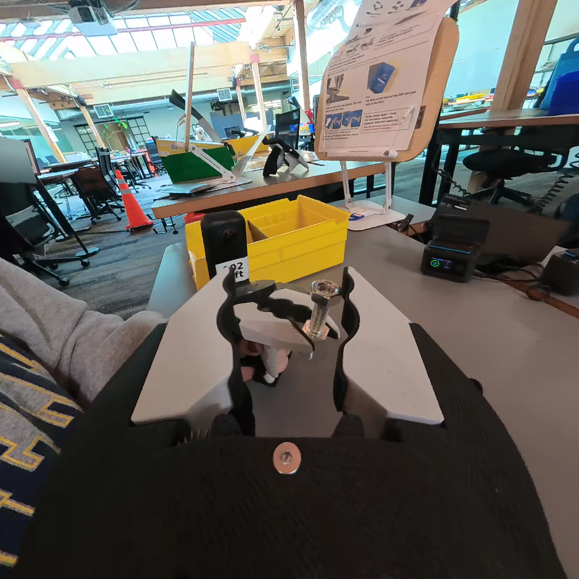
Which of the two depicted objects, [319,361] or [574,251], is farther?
[574,251]

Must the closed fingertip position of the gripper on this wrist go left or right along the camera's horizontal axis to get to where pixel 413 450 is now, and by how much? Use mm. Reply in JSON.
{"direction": "right", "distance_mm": 28}

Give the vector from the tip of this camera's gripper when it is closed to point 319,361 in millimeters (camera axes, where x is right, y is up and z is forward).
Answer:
(38, -105, 156)

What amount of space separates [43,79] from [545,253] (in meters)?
7.869

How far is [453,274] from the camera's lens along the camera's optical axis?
0.398 m

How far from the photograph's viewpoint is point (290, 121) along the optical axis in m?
2.185

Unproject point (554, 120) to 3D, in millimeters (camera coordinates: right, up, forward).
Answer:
(1274, 811, 1168)

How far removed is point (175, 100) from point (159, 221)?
6.608 feet

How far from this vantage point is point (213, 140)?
1.992 m

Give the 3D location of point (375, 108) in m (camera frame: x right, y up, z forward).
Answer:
(0.201, 0.423, 0.567)

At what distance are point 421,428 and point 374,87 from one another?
72.2 centimetres

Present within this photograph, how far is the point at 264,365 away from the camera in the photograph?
0.209 metres

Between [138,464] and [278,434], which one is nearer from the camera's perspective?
[138,464]

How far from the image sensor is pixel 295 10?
476.9 cm

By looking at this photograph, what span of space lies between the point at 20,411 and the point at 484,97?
4998 mm

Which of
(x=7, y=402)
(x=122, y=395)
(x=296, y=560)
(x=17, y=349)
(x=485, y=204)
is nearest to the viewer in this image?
(x=296, y=560)

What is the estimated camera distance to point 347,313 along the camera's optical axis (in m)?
0.105

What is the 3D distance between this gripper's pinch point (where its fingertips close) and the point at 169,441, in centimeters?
11.2

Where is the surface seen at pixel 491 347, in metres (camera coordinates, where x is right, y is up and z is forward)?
(0.243, -0.070, 0.293)

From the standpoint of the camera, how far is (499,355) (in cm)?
28.2

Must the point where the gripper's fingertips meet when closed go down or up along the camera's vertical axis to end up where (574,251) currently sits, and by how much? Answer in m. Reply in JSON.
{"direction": "up", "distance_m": 0.040}

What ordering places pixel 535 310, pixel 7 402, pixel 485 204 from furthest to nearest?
1. pixel 485 204
2. pixel 535 310
3. pixel 7 402

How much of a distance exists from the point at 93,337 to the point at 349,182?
856mm

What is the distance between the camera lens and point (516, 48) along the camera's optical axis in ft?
6.245

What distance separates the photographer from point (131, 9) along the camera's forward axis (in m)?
4.022

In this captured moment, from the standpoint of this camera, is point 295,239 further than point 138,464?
Yes

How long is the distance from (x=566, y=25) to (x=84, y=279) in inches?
248.07
